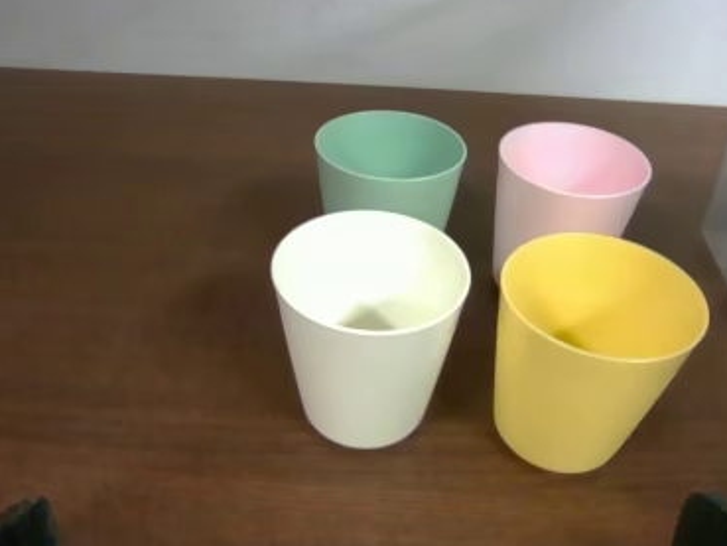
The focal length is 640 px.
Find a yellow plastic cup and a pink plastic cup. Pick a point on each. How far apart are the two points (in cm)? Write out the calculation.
Yellow plastic cup: at (603, 308), depth ≈ 28.7 cm
Pink plastic cup: at (574, 172), depth ≈ 36.0 cm
Gap in the image plane ≈ 7.7 cm
Depth gap = 36.0 - 28.7 = 7.3 cm
Total distance = √(gap in the image plane² + depth gap²) = √(7.7² + 7.3²) = 10.6 cm
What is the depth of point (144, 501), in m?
0.265
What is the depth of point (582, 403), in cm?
24.0
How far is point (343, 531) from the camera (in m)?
0.258
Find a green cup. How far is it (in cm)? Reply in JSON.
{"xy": [389, 152], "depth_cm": 36.7}
